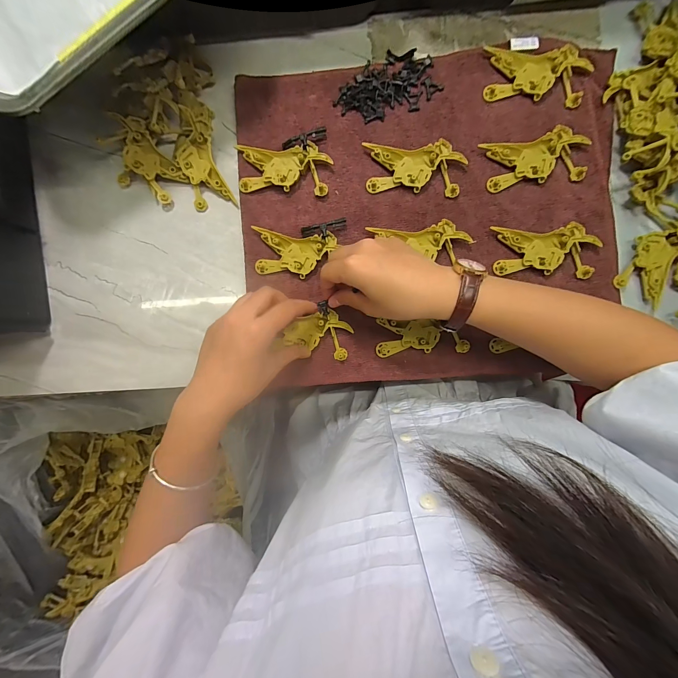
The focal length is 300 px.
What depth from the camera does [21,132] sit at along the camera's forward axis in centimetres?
33.7

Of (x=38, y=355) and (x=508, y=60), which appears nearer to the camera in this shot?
(x=508, y=60)

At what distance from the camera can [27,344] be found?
0.353 m

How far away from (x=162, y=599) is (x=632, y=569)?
26.3 cm

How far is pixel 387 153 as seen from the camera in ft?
1.049

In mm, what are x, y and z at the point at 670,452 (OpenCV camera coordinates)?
(193, 66, 178)

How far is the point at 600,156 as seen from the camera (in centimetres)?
31.5

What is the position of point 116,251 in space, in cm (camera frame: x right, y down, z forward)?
(-25.6, -10.1, 35.1)

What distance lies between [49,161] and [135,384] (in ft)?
0.908

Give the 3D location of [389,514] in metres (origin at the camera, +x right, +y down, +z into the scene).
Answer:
(0.033, 0.116, 0.202)

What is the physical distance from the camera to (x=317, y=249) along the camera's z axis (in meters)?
0.326

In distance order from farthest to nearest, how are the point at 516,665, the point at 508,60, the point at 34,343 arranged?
the point at 34,343, the point at 508,60, the point at 516,665

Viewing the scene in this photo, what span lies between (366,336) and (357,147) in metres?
0.203

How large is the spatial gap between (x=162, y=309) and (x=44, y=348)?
15.0 cm

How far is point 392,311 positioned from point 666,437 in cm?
18.6

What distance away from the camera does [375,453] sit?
265 mm

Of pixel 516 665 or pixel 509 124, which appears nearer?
pixel 516 665

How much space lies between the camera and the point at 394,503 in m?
0.208

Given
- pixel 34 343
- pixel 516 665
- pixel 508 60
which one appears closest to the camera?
pixel 516 665

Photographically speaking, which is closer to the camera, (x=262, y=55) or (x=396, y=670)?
(x=396, y=670)

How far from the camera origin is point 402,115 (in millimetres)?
326

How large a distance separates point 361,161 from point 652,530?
0.360 m

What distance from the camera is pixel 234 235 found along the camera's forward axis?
34.6 cm
